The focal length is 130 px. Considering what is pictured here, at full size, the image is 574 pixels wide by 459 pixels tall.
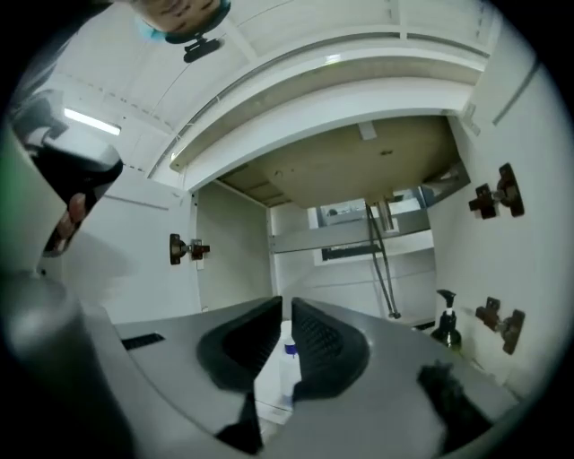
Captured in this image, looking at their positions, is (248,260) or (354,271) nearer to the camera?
(248,260)

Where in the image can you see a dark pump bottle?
[446,327]

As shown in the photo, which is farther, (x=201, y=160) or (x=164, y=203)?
(x=201, y=160)

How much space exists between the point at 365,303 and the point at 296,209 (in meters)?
0.529

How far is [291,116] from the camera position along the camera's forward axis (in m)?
0.169

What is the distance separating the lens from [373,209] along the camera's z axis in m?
0.480

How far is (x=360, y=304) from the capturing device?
0.503 meters

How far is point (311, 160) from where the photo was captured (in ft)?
0.744

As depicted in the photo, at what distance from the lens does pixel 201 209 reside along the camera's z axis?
0.316m

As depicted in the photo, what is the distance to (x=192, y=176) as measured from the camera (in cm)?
25.8

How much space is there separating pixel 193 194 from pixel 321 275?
0.561 metres

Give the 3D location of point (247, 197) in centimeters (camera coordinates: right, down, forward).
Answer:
(-17.0, -13.1, 51.9)

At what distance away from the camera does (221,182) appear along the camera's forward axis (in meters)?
0.396

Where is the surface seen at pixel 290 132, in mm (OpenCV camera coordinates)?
(1, -138, 166)

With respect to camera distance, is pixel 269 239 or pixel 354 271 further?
pixel 269 239

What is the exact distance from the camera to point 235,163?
8.16 inches

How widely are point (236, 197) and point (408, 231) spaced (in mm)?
655

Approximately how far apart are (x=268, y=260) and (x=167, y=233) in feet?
1.420
